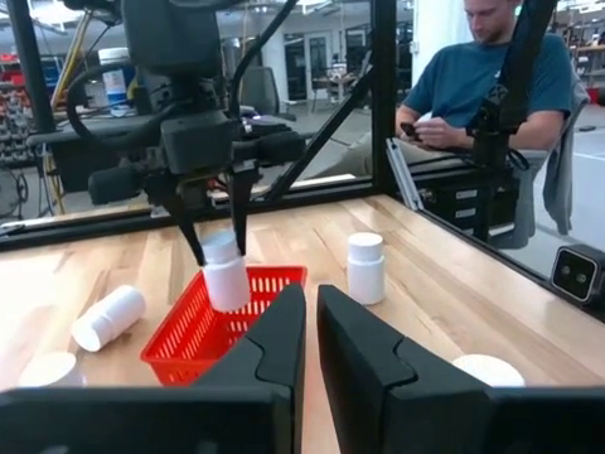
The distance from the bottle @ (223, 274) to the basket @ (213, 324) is 0.081 meters.
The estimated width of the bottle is 0.037 meters.
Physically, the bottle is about 0.072 meters in length.
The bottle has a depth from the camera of 0.361 meters.
